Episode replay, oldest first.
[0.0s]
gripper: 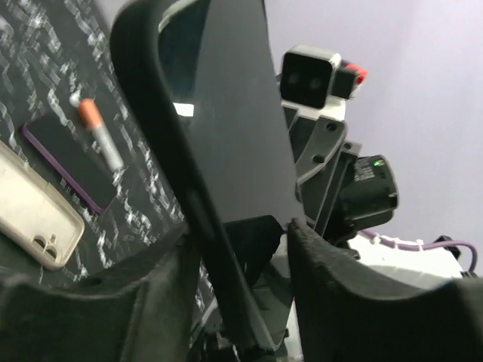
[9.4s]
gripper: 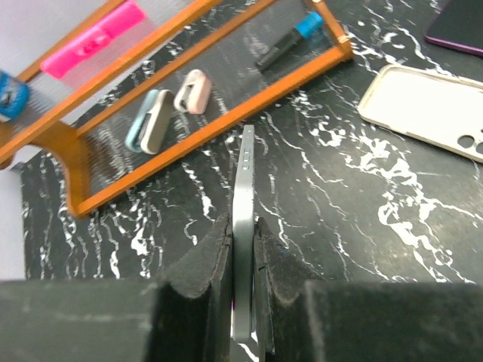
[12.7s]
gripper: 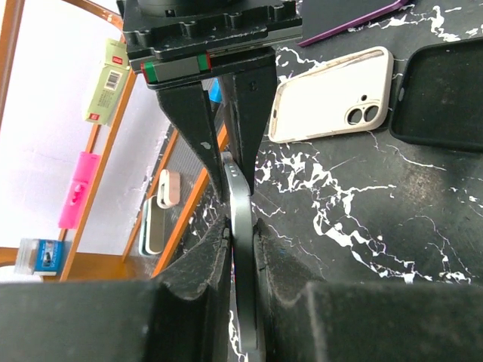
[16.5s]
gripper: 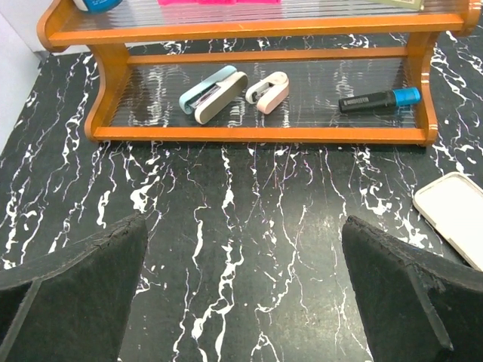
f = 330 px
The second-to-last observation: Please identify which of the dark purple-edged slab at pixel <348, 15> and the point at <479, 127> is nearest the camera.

point at <479, 127>

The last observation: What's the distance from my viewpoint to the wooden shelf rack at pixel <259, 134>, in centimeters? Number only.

45.2

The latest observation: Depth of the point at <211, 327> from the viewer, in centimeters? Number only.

35.1

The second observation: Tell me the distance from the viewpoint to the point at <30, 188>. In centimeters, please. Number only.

67.9

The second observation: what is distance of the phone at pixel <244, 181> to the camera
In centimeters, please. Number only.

13.5

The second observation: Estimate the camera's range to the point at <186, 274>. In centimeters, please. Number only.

8.0

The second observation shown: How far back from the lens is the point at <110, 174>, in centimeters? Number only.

56.3

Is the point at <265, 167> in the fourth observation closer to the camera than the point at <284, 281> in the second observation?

no

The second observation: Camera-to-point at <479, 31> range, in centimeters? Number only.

34.9

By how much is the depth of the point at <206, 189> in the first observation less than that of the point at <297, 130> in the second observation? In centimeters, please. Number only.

33.7

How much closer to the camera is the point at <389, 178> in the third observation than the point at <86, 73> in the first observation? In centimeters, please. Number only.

31.6

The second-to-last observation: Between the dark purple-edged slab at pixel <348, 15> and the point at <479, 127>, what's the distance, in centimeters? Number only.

17.9

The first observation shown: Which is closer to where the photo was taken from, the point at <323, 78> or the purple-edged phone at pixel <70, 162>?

point at <323, 78>

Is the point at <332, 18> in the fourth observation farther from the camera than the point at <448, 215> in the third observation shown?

yes

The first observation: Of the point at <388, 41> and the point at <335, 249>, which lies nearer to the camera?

point at <335, 249>

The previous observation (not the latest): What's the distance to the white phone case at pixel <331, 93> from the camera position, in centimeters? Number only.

33.2

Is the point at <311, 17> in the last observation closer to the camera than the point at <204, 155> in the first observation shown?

no

